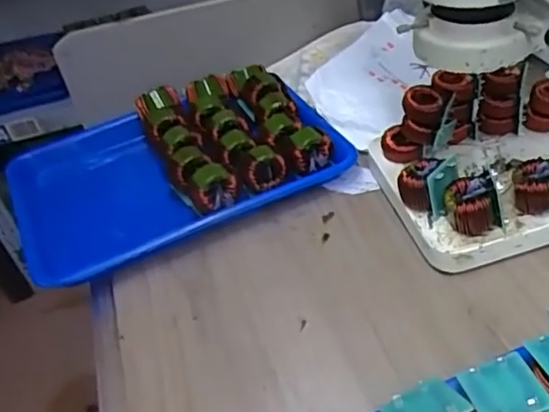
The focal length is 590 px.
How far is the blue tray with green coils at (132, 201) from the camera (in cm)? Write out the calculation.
Opposite edges: (19, 239), (322, 115)
True span ≈ 35.1 cm
Span in the image = √((322 − 19)² + (239 − 115)²) = 327 px
Distance = focal length × true span ÷ span in the image = 590 × 35.1 ÷ 327 = 63.3 cm
